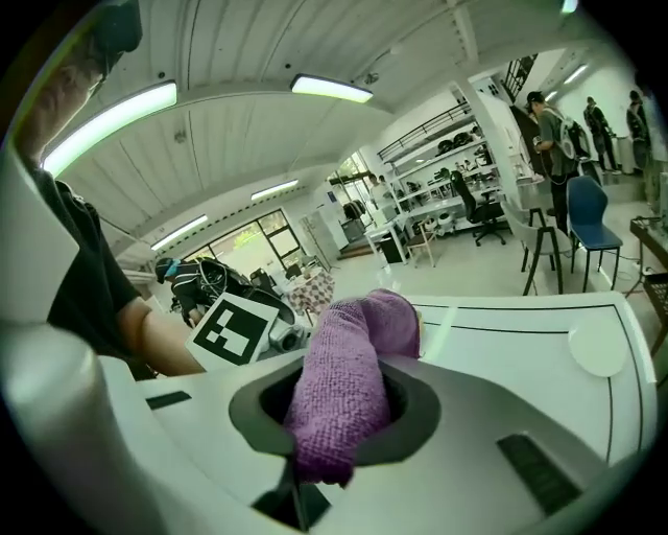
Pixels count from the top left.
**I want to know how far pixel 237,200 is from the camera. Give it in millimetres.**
About 3819 mm.

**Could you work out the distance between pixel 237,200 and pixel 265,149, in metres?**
My estimate is 1.896 m.

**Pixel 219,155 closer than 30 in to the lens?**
no

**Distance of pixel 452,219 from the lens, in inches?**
Around 115.1 in.

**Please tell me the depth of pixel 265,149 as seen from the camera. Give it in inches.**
I'd say 100.8 in.

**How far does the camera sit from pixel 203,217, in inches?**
110.0 in or so.

